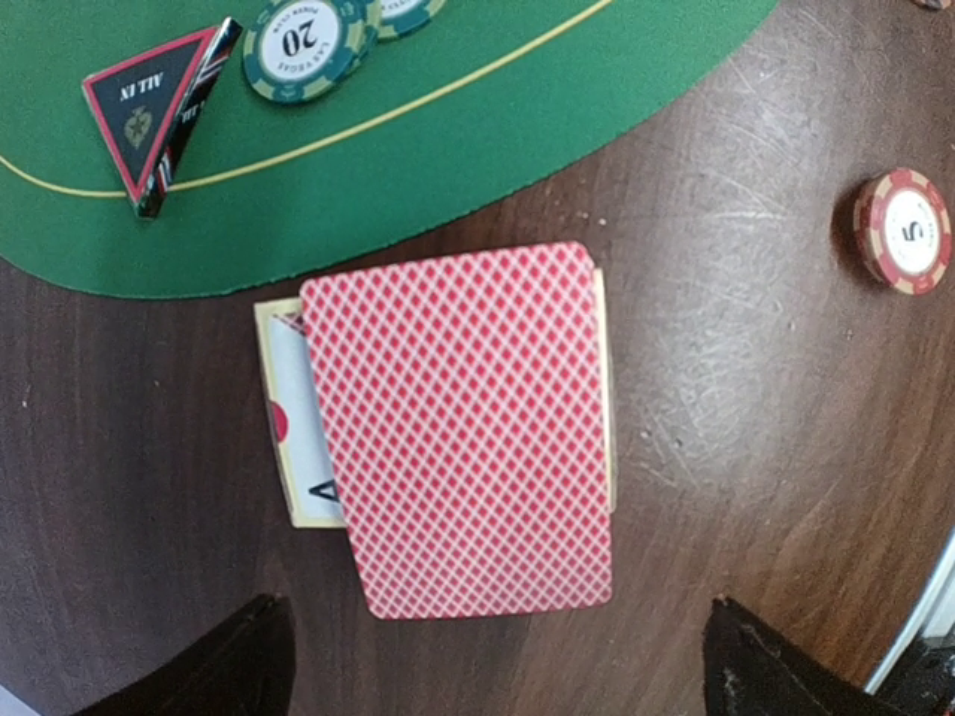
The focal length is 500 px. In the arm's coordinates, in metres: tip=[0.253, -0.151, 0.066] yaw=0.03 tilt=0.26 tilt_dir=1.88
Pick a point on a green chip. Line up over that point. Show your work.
Green chip: at (303, 44)
Where the gripper would land: (502, 574)
Error right in the image ≈ -0.059 m
Error up in the image ≈ 0.141 m
Image right, in the arm's axes = (cos(yaw), sin(yaw)) = (cos(0.03), sin(0.03)) = (1.000, 0.030)
Image up, in the arm's axes = (-sin(yaw), cos(yaw)) = (-0.030, 1.000)
Move = error right * image right + error up * image up = -0.059 * (1.000, 0.030) + 0.141 * (-0.030, 1.000) = (-0.063, 0.139) m
New position = tip + move = (0.253, -0.151) + (-0.063, 0.139) = (0.190, -0.012) m
Length of the move = sqrt((-0.063)^2 + 0.139^2) = 0.153 m
Lined up already (within 0.02 m)? 0.153 >= 0.02, so no
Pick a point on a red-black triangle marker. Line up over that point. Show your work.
Red-black triangle marker: at (146, 100)
Where the gripper would land: (502, 574)
Error right in the image ≈ -0.114 m
Error up in the image ≈ 0.133 m
Image right, in the arm's axes = (cos(yaw), sin(yaw)) = (cos(0.03), sin(0.03)) = (1.000, 0.030)
Image up, in the arm's axes = (-sin(yaw), cos(yaw)) = (-0.030, 1.000)
Move = error right * image right + error up * image up = -0.114 * (1.000, 0.030) + 0.133 * (-0.030, 1.000) = (-0.118, 0.130) m
New position = tip + move = (0.253, -0.151) + (-0.118, 0.130) = (0.135, -0.021) m
Length of the move = sqrt((-0.118)^2 + 0.130^2) = 0.176 m
Lined up already (within 0.02 m)? 0.176 >= 0.02, so no
